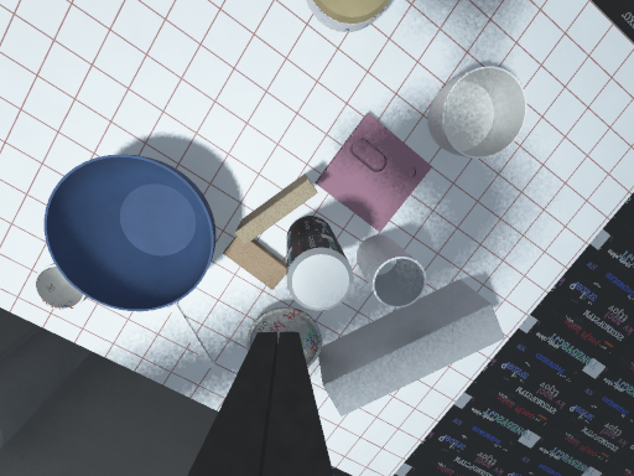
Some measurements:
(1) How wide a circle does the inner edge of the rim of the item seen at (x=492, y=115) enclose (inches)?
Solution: about 3.1 inches
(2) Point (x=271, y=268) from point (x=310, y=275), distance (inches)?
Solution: about 5.0 inches
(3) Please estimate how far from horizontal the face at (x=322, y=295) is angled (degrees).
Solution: about 0°
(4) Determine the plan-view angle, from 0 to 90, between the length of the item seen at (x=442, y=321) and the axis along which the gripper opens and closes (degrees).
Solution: about 26°
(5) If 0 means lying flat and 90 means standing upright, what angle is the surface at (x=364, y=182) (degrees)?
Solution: about 0°
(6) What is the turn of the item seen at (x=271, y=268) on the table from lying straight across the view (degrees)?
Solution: about 41°
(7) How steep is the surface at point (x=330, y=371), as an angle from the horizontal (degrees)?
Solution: about 90°
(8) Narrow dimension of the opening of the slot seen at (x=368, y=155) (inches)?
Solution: about 0.8 inches
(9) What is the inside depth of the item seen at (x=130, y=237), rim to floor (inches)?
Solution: about 2.8 inches
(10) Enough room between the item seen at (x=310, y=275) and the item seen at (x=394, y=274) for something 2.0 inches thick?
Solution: no
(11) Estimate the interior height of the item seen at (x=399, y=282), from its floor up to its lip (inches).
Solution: about 3.2 inches
